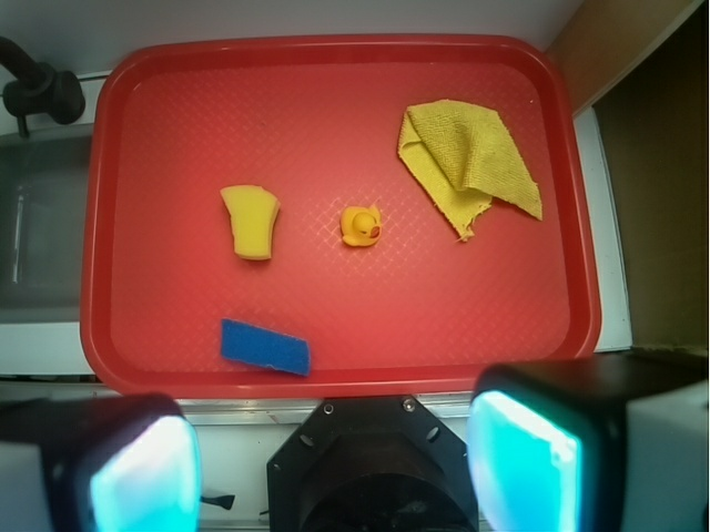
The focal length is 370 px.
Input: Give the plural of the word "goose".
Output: Geese
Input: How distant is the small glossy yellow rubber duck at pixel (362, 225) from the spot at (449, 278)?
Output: 0.085 m
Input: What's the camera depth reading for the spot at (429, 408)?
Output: 0.277 m
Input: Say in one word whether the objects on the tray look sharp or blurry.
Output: Sharp
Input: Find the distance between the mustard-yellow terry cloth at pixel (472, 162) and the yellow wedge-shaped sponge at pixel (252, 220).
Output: 0.170 m
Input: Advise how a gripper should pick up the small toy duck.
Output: Grip its body gently from both sides
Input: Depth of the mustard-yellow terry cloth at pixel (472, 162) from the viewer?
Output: 0.271 m
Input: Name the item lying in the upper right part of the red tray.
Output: A yellow cloth
